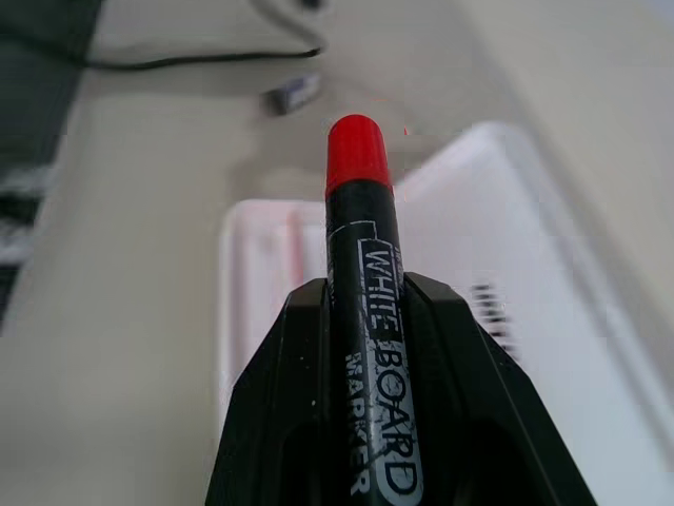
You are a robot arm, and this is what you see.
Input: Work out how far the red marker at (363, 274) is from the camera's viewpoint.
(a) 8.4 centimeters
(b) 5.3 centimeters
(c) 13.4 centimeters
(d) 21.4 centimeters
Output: a
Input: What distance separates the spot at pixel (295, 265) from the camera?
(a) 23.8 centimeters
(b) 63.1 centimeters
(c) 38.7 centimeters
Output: a
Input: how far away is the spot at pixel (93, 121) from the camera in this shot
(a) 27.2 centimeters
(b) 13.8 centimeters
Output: a
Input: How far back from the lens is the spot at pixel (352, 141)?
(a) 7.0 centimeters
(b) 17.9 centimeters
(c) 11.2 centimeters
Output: c
